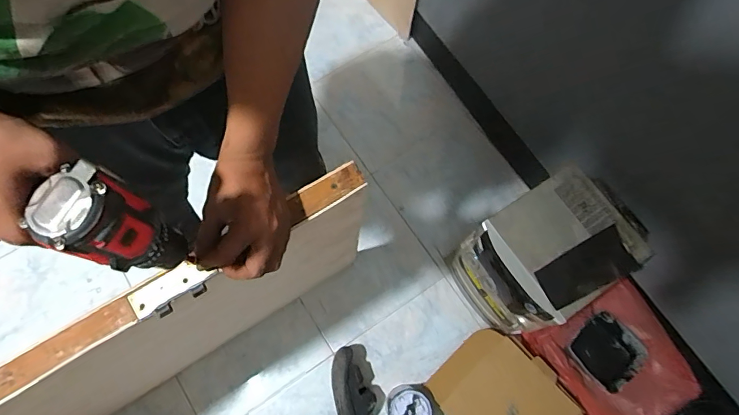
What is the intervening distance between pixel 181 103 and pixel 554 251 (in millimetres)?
856

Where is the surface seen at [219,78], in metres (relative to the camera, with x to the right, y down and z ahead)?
(-0.156, -0.135, 0.445)

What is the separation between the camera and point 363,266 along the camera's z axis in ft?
4.342

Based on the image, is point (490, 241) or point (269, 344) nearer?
point (490, 241)

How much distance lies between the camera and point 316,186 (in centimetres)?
51.3

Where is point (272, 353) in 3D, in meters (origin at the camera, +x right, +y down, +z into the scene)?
(-0.277, 0.417, 1.221)

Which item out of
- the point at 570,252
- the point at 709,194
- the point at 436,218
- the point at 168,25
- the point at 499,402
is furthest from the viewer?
the point at 436,218

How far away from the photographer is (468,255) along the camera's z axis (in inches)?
42.88

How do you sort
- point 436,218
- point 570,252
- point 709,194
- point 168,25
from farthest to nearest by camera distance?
point 436,218 > point 570,252 > point 709,194 > point 168,25

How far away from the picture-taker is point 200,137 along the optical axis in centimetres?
54.0

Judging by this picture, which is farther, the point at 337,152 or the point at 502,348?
the point at 337,152

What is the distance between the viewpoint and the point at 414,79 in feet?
5.024

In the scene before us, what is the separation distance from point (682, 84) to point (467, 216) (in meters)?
0.684

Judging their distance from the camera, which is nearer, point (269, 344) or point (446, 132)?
point (269, 344)

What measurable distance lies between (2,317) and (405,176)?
4.209 feet

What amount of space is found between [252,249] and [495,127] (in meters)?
1.140

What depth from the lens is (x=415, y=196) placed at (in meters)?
1.386

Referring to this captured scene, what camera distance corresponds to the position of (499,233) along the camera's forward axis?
101.1 cm

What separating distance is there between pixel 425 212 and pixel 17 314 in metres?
1.258

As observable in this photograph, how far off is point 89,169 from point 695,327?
4.371 ft

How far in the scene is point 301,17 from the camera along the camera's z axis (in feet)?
1.308

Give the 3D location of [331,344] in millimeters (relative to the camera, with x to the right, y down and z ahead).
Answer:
(-110, 394, 1234)

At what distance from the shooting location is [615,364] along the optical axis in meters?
1.161
